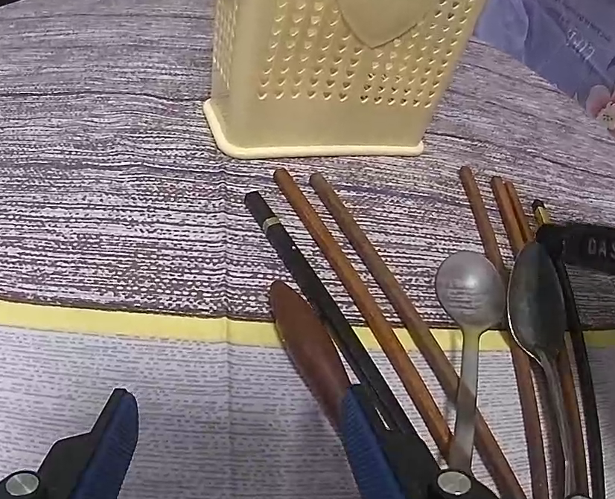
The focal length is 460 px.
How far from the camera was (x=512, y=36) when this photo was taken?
0.832m

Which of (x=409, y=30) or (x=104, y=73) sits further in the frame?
(x=104, y=73)

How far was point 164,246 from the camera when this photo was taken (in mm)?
185

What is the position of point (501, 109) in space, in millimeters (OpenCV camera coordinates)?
(185, -131, 388)

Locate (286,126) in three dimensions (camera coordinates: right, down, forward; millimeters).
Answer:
(-10, -65, 237)

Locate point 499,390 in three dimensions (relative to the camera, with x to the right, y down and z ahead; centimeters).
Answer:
(8.4, 5.8, 17.6)

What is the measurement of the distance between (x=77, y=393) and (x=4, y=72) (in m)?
0.263

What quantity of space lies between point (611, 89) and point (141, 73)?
825mm

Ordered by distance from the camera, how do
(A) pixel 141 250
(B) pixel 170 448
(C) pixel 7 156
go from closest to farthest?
(B) pixel 170 448
(A) pixel 141 250
(C) pixel 7 156

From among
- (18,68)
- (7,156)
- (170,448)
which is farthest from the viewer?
(18,68)

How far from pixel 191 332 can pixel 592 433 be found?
0.184m

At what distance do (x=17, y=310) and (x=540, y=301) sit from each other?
0.221m

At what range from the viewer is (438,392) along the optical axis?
6.64 inches

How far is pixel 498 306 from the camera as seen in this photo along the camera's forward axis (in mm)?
194

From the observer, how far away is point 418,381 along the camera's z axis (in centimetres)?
16.5

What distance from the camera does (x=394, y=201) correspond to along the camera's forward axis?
0.244 m

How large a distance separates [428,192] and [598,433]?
16.0 centimetres

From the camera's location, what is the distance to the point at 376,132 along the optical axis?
0.860ft

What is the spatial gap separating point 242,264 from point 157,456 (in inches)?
3.46

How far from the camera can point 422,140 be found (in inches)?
11.86

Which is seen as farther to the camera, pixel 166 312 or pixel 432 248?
pixel 432 248

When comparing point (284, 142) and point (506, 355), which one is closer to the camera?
point (506, 355)

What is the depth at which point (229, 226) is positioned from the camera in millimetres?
202
